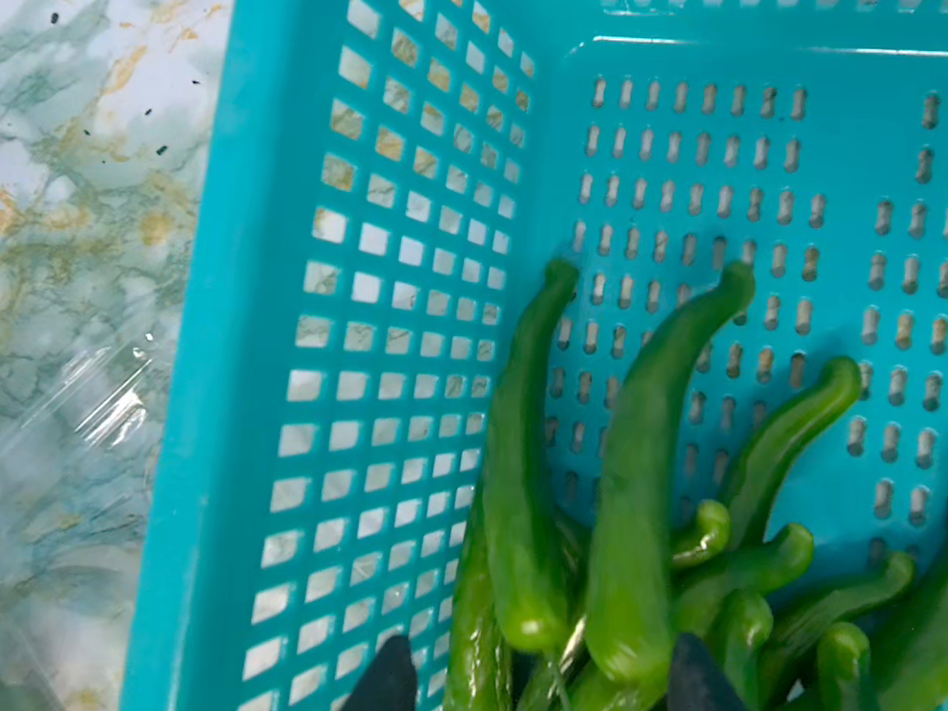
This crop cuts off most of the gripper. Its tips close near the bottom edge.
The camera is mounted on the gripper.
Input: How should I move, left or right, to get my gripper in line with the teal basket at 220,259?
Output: left
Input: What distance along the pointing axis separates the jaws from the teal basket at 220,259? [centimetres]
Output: 4.4cm
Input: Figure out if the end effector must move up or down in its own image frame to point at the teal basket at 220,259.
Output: up
